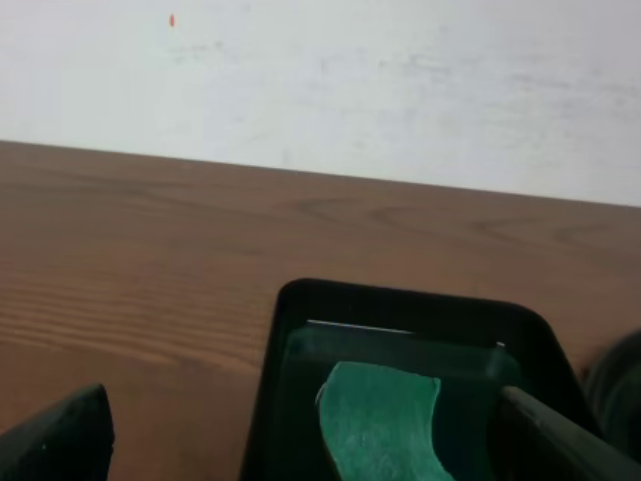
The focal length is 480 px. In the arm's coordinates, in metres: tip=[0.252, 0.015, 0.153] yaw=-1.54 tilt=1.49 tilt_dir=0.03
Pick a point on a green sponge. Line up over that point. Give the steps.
Green sponge: pixel (377, 400)
Going straight down, the gripper lands: below the picture
Error right in the picture: about 0.056 m
Error up in the picture: about 0.121 m
Picture right, in the arm's axes = (cos(yaw), sin(yaw)) = (cos(-1.54), sin(-1.54)) = (0.031, -1.000)
Picture up, in the arm's axes = (-sin(yaw), cos(yaw)) = (1.000, 0.031)
Move = error right * picture right + error up * picture up = 0.056 * (0.031, -1.000) + 0.121 * (1.000, 0.031) = (0.123, -0.052) m
New position = tip + move = (0.252, 0.015) + (0.123, -0.052) = (0.375, -0.037) m
Distance to move = sqrt(0.123^2 + (-0.052)^2) = 0.134 m
Lined up before moving (within 0.02 m)? 0.134 >= 0.02, so no
